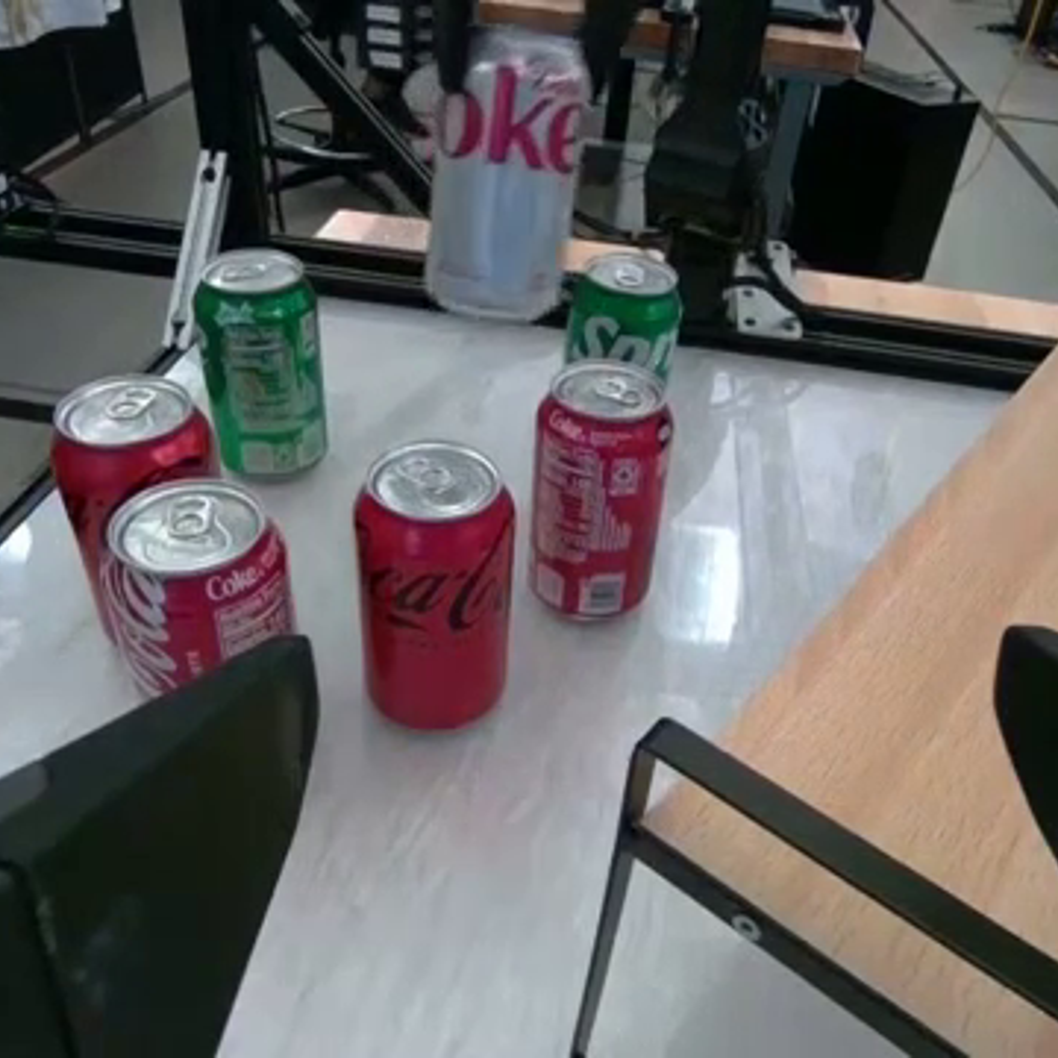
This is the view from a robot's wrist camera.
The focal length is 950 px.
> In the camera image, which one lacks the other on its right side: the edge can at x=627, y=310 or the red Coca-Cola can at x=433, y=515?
The edge can
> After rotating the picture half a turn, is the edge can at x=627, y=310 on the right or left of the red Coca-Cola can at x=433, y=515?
Left
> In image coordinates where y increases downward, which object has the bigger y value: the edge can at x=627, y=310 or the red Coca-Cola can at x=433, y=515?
The red Coca-Cola can
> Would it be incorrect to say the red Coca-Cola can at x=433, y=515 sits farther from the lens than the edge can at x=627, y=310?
Yes
